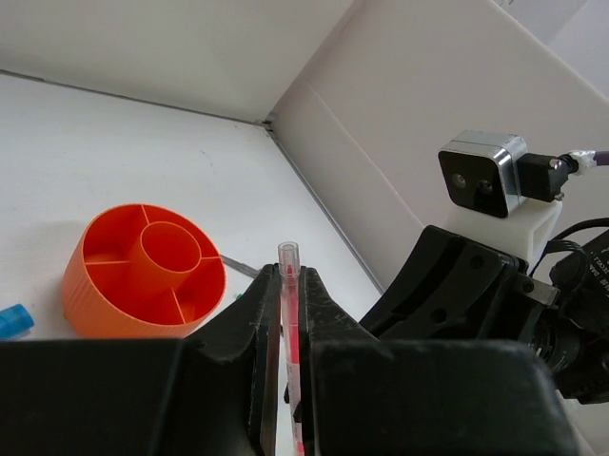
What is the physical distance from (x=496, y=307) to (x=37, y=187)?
499 millimetres

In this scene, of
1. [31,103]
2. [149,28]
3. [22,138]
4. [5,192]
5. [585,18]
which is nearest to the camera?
[5,192]

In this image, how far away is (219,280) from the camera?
0.415m

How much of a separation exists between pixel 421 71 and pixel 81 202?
0.688 metres

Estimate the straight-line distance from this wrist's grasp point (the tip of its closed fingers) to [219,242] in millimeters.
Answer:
455

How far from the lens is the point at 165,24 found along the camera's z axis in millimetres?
609

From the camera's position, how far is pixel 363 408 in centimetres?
3.0

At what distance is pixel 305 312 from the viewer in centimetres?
9.5

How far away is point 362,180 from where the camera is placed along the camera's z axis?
0.895m

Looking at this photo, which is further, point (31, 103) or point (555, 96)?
point (555, 96)

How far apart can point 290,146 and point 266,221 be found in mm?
365

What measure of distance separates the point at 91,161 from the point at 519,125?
731 millimetres

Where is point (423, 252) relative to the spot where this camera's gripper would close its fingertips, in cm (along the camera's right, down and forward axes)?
(7.0, -0.6, 5.5)

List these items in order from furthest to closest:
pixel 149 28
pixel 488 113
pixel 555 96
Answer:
pixel 488 113 → pixel 555 96 → pixel 149 28

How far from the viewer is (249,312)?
0.310 ft

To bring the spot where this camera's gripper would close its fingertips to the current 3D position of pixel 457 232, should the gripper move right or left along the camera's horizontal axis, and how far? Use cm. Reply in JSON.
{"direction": "right", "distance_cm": 9.2}

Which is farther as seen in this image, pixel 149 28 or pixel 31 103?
pixel 149 28

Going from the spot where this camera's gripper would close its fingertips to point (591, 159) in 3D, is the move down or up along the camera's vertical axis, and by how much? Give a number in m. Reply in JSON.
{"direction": "up", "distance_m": 0.052}

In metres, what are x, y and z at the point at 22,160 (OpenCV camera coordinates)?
(-0.350, -0.090, 0.452)

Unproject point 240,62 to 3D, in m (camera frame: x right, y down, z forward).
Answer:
(-0.139, -0.355, 0.768)

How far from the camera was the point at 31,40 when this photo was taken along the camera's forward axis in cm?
52.3

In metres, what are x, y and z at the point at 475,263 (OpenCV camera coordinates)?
(0.085, 0.015, 0.187)

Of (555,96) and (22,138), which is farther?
(555,96)

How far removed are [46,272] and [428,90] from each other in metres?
0.745

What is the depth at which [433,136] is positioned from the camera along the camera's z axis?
0.788m

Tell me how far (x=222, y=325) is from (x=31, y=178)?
0.483m

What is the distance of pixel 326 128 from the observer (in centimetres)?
93.4
